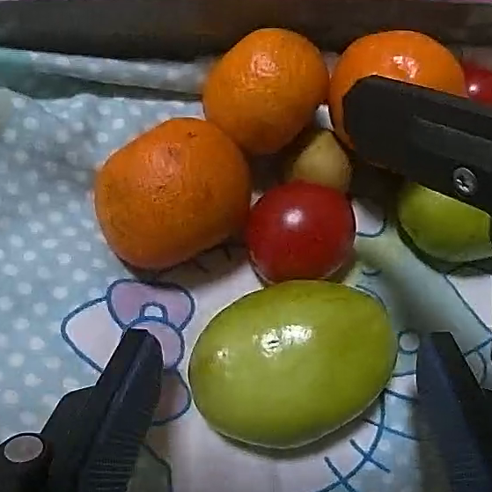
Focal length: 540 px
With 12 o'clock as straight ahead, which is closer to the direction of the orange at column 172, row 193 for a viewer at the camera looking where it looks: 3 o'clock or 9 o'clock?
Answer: 9 o'clock.
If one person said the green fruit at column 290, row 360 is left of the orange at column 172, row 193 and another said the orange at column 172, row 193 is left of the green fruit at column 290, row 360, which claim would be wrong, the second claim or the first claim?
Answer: The first claim.
